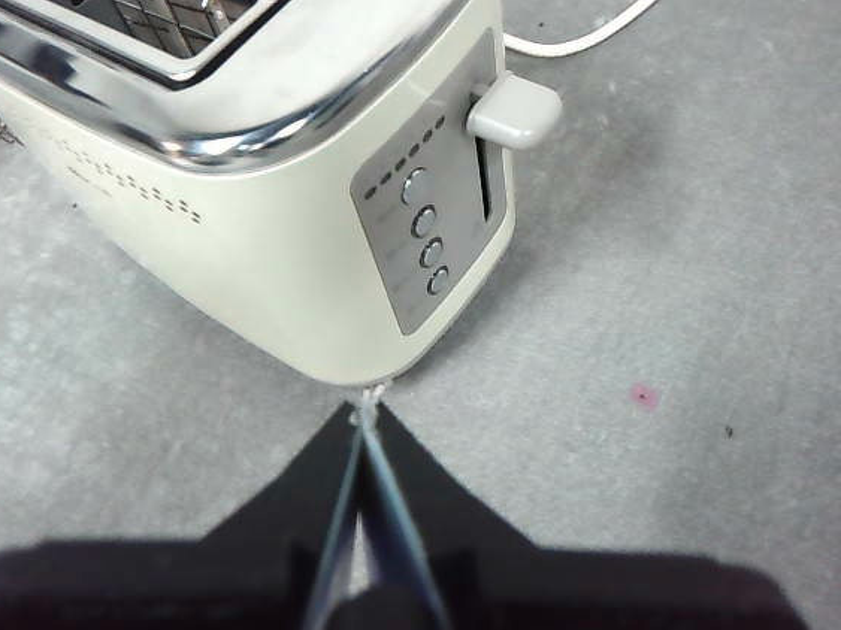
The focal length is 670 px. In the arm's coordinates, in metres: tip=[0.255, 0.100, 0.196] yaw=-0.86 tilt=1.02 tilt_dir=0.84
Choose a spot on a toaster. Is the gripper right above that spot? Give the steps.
Toaster: at (284, 112)
Going straight down, the gripper lands at: (459, 610)
Gap right in the image ≈ -0.028 m
Gap up in the image ≈ 0.101 m
Image right, in the arm's axes = (cos(yaw), sin(yaw)) = (cos(-0.86), sin(-0.86)) = (0.652, -0.758)
Image up, in the arm's axes = (-sin(yaw), cos(yaw)) = (0.758, 0.652)
Move = gap right × image right + gap up × image up = -0.028 × (0.652, -0.758) + 0.101 × (0.758, 0.652) = (0.058, 0.087) m
New position = tip + move = (0.255, 0.100) + (0.058, 0.087) = (0.313, 0.187) m
Length of the move = √(0.058² + 0.087²) = 0.105 m
Lined up (within 0.02 m)? 0.105 ≥ 0.02, so no
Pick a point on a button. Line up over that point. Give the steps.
Button: at (424, 221)
Going straight down, the gripper lands at: (459, 610)
Gap right in the image ≈ 0.005 m, ignoring height (the point only appears left of the landing spot because of the viewpoint)
Gap up in the image ≈ 0.117 m
Image right, in the arm's axes = (cos(yaw), sin(yaw)) = (cos(-0.86), sin(-0.86)) = (0.652, -0.758)
Image up, in the arm's axes = (-sin(yaw), cos(yaw)) = (0.758, 0.652)
Move = gap right × image right + gap up × image up = 0.005 × (0.652, -0.758) + 0.117 × (0.758, 0.652) = (0.092, 0.072) m
New position = tip + move = (0.255, 0.100) + (0.092, 0.072) = (0.347, 0.172) m
Length of the move = √(0.092² + 0.072²) = 0.117 m
Lined up before the move (within 0.02 m)? 0.117 ≥ 0.02, so no
